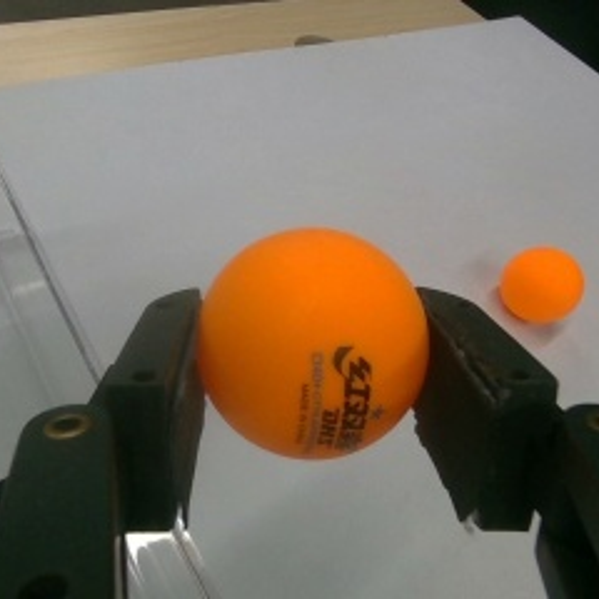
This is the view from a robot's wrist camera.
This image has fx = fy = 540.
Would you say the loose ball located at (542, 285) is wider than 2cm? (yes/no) Yes
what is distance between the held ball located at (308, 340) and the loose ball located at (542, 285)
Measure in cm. 24.4
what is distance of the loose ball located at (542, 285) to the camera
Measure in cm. 27.2
